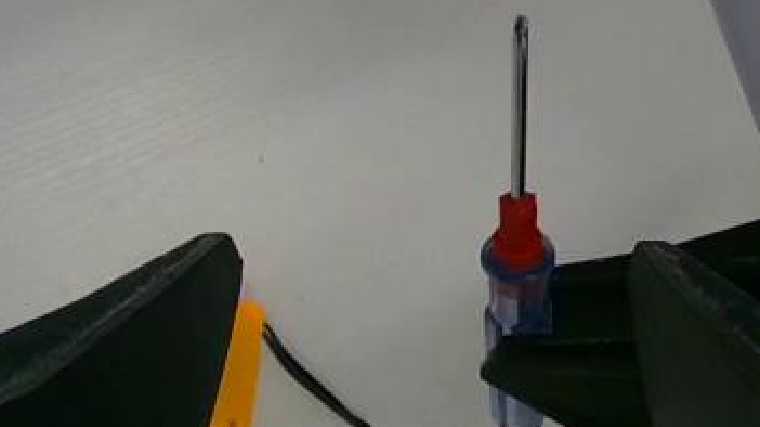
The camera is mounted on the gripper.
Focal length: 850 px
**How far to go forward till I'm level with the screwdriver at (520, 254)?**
1.3 cm

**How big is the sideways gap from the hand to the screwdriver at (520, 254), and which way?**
right by 1.7 cm

